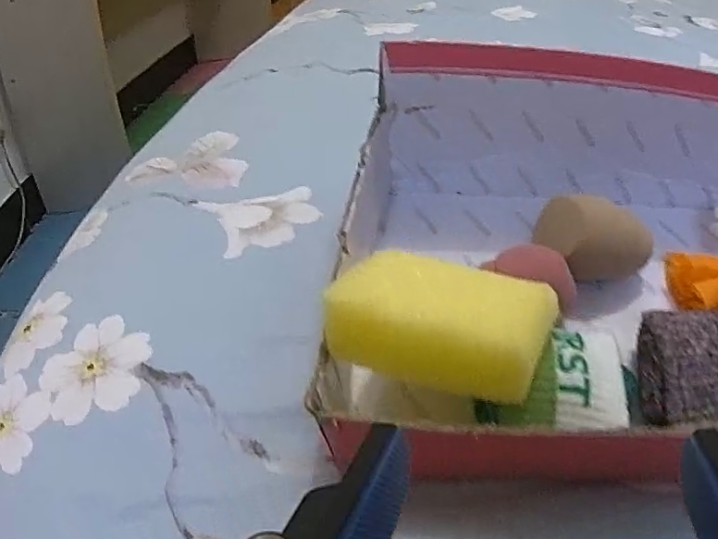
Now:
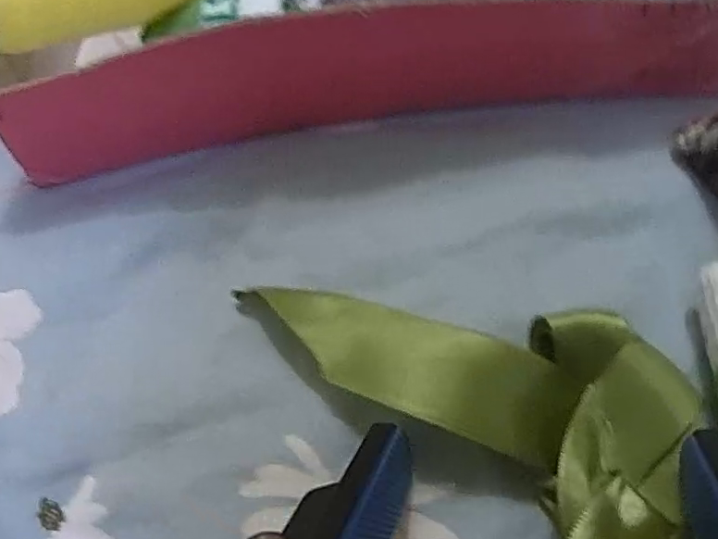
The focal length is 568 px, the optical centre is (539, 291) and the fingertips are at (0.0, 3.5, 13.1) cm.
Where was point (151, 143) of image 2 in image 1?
[477, 472]
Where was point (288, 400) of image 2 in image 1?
out of view
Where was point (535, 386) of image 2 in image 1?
out of view
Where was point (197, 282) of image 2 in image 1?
out of view
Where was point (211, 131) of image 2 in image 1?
[537, 474]
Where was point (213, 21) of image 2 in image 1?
[571, 400]
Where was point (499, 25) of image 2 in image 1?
out of view
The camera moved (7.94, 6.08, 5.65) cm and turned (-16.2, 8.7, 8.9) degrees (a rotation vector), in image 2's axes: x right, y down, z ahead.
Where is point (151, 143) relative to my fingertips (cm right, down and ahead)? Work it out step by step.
Match in image 1: (477, 472)
Lens distortion: too large to triangulate
Estimated depth ≈ 14.4 cm
Right of the camera ≈ -12.3 cm
Down from the camera ≈ -4.7 cm
Offset = (right, down, depth) - fingertips = (-12.3, -4.7, 14.4) - (0.0, 3.5, 13.1) = (-12.3, -8.2, 1.3) cm
Between the fingers? no
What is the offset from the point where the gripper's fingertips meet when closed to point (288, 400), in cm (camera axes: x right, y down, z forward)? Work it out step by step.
Match in image 1: out of view, so can't triangulate
Estimated depth ≈ 12.4 cm
Right of the camera ≈ -6.0 cm
Down from the camera ≈ 2.6 cm
Offset = (right, down, depth) - fingertips = (-6.0, 2.6, 12.4) - (0.0, 3.5, 13.1) = (-6.0, -0.9, -0.7) cm
Between the fingers? no
